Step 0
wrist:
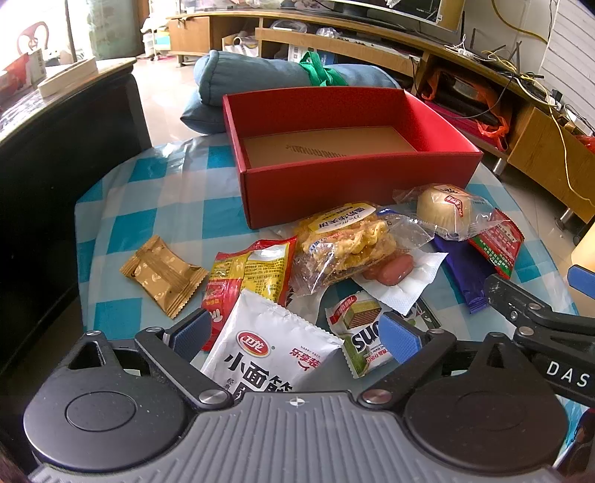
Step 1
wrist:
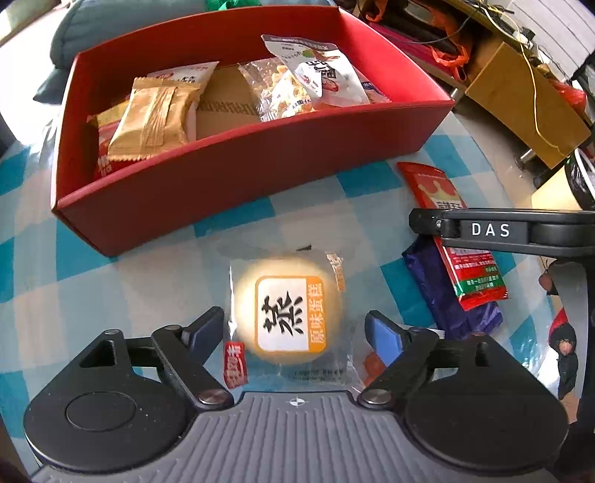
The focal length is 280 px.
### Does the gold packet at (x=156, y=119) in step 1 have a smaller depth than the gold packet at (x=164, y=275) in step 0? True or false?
true

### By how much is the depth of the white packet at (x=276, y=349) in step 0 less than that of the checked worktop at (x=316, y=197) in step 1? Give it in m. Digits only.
0.039

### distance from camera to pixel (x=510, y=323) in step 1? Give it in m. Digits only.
0.199

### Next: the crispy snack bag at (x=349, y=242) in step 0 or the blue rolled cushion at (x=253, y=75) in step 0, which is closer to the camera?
crispy snack bag

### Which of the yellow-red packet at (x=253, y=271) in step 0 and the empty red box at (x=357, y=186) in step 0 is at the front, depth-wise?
yellow-red packet

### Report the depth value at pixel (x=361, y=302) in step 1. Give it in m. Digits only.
0.176

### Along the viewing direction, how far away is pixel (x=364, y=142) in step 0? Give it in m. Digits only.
0.371

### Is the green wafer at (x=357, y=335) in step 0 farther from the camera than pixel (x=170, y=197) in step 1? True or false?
true

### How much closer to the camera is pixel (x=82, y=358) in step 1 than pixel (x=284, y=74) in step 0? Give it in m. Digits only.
0.299

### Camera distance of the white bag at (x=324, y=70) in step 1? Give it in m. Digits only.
0.162

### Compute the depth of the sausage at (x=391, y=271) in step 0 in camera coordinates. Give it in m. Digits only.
0.206

